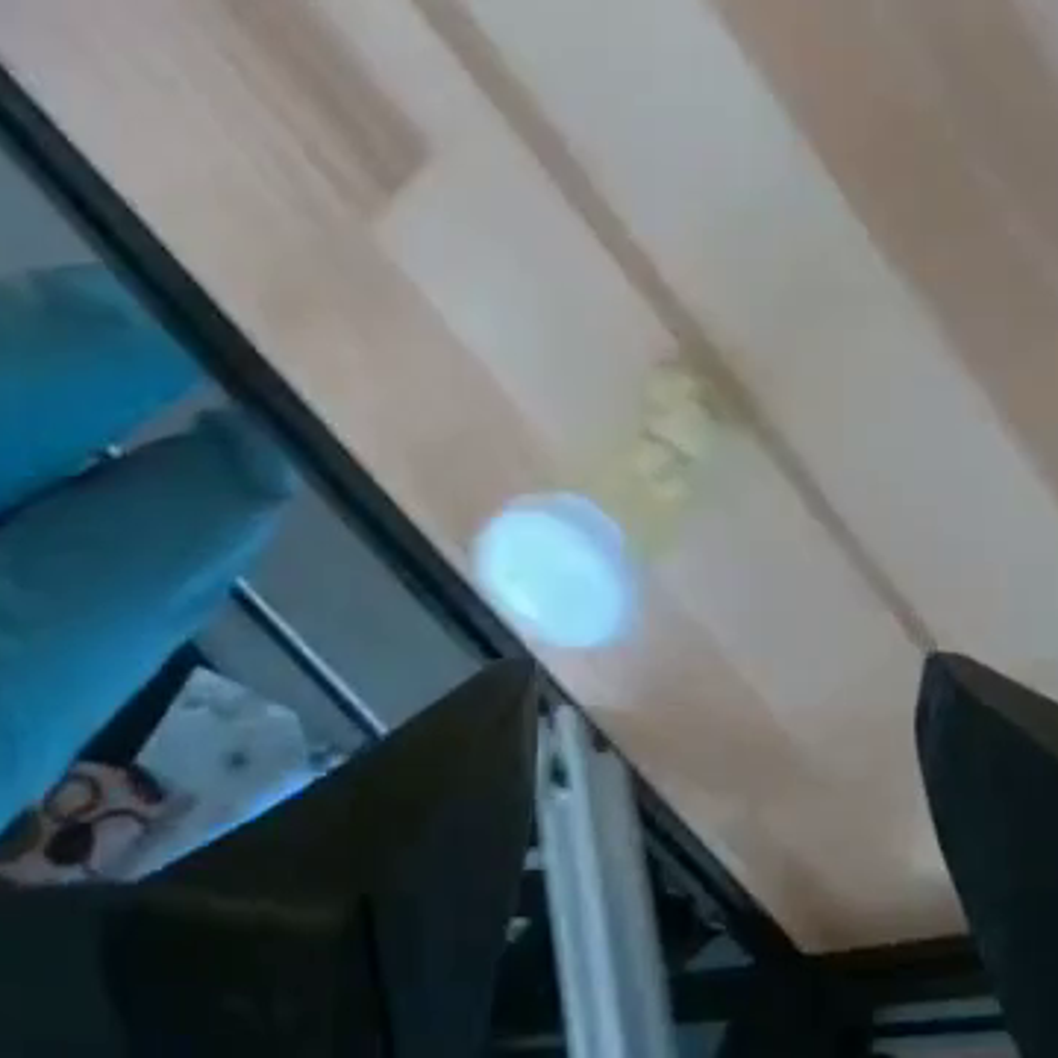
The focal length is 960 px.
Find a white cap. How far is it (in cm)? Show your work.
Position in the image: (556, 577)
Edge pixels: (503, 511), (621, 630)
Size in pixels = √((621 − 503)² + (630 − 511)²) = 168 px
Real size ≈ 2.5 cm
Depth = focal length × real size / size in pixels = 960 × 2.5 / 168 = 14.3 cm
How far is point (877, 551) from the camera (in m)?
0.194
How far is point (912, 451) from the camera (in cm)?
17.8
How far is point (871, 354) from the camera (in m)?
0.171
